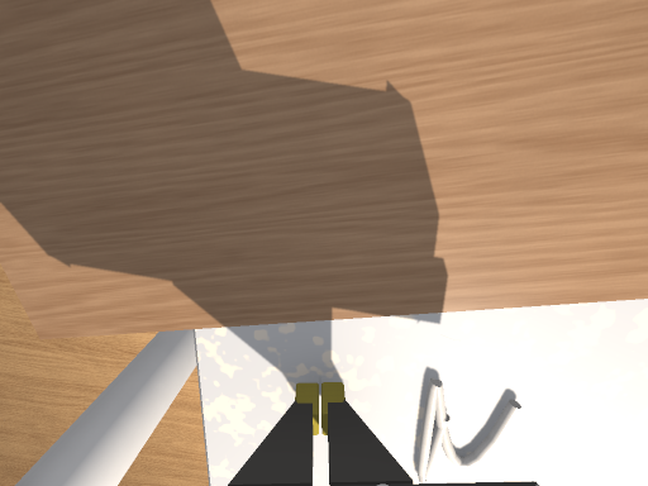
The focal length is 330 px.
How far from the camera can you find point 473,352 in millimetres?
130

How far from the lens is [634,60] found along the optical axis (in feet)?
0.298

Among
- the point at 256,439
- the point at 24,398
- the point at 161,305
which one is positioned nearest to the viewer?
the point at 161,305

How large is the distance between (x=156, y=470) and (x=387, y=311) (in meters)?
1.533

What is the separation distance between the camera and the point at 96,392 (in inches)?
44.14

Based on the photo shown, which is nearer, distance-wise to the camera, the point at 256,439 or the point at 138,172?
the point at 138,172

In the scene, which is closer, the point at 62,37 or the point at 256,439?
the point at 62,37

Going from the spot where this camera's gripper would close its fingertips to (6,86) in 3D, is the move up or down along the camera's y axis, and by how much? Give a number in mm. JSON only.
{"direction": "up", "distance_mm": 118}

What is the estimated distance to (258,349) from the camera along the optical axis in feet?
0.459

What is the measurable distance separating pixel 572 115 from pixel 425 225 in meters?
0.052

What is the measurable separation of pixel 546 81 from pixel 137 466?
1.642 m

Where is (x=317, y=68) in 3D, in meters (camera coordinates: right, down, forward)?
(-0.002, -0.053, 0.099)

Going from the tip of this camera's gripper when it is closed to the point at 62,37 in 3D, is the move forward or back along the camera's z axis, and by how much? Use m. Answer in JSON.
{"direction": "back", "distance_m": 0.039}

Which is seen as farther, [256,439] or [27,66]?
[256,439]

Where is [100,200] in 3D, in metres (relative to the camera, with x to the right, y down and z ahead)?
(-0.083, -0.016, 0.122)

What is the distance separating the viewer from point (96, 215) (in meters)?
0.124

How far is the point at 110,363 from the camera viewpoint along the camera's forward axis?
1.067 metres

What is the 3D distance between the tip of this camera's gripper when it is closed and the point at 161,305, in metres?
0.077

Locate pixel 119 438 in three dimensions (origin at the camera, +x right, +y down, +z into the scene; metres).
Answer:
(-0.248, 0.237, 0.398)

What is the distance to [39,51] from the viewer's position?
106 millimetres

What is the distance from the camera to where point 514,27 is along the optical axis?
0.091 metres

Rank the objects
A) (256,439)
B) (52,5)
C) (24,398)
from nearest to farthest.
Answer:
(52,5)
(256,439)
(24,398)

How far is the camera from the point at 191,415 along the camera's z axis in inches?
43.88

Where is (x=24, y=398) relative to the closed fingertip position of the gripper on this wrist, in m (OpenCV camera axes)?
(-1.064, 0.487, 1.024)

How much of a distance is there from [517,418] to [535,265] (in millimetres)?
72

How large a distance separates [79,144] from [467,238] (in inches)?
5.50

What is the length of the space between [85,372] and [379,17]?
4.526 ft
